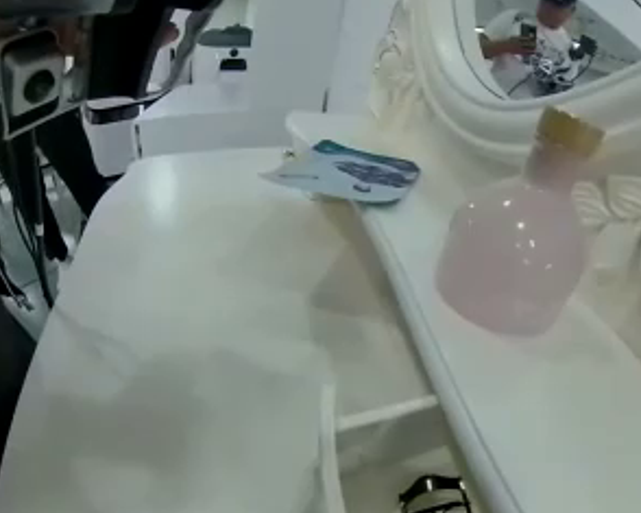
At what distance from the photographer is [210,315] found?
297mm

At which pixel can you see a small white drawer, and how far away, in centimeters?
(332,452), 11.2 centimeters

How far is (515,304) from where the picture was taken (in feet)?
0.451

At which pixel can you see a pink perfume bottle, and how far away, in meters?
[509,254], 0.139 meters

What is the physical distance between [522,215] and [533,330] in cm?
5.8

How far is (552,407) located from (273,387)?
7.17 inches

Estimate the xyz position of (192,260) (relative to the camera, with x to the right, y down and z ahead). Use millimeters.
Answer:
(-132, 0, 375)

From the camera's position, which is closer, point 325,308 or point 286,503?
point 286,503

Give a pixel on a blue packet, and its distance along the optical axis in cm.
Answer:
(354, 166), 33.0 cm

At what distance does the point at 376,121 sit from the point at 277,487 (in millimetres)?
503

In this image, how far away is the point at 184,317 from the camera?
0.975 ft

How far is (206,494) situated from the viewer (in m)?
0.165

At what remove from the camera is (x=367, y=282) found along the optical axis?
1.095ft

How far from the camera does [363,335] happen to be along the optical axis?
270 mm

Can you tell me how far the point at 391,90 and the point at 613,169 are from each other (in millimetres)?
380

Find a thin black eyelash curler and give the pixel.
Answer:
[437, 511]

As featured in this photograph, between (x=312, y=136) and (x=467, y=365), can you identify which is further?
(x=312, y=136)

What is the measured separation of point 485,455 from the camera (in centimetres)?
9.3

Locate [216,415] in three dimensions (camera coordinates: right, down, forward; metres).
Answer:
(-0.073, 0.096, 0.211)

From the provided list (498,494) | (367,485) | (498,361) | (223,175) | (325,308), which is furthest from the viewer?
(223,175)

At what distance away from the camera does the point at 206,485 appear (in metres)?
0.170
